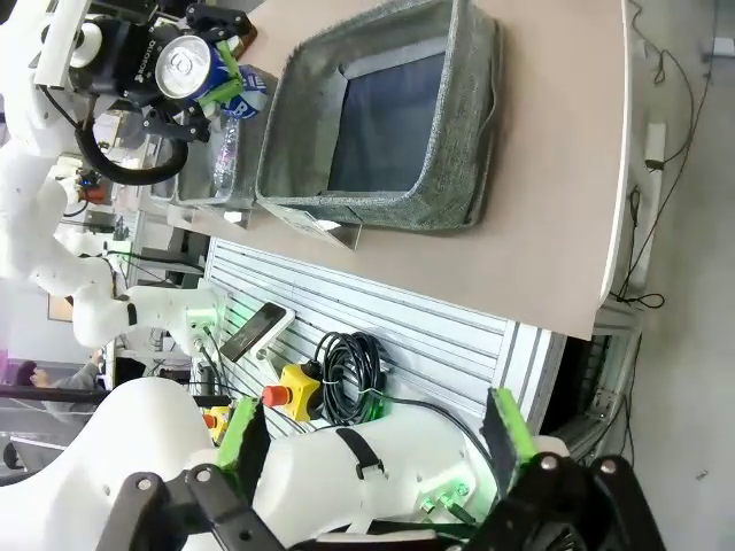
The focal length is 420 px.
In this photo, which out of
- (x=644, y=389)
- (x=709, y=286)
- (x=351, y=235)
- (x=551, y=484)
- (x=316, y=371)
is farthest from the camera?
(x=644, y=389)

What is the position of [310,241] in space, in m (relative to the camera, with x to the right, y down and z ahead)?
(-0.078, -0.058, 0.560)

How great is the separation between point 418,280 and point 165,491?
1.122 ft

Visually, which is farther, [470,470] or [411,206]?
[470,470]

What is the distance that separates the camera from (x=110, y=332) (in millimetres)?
852

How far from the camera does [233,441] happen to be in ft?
0.38

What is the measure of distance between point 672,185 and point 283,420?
1.17 meters

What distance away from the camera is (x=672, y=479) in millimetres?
811

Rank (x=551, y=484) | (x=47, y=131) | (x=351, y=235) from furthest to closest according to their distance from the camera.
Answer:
1. (x=351, y=235)
2. (x=47, y=131)
3. (x=551, y=484)

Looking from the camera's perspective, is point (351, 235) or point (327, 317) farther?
point (327, 317)

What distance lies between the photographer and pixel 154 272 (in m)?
2.33

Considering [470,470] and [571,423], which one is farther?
[571,423]

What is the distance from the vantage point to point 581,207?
0.29 meters

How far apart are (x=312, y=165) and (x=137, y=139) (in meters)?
2.17

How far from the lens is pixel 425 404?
1.694 feet

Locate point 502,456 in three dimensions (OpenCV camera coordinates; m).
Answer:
(0.041, 0.053, 0.115)

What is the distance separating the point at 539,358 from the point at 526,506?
398mm

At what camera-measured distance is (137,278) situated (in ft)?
7.25

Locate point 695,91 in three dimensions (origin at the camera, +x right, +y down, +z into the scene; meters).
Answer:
(0.940, -0.554, 0.821)

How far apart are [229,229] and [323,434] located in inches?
19.69

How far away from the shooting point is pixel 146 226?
219.1 centimetres

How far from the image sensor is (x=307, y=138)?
53.7cm

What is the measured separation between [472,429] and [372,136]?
0.38m
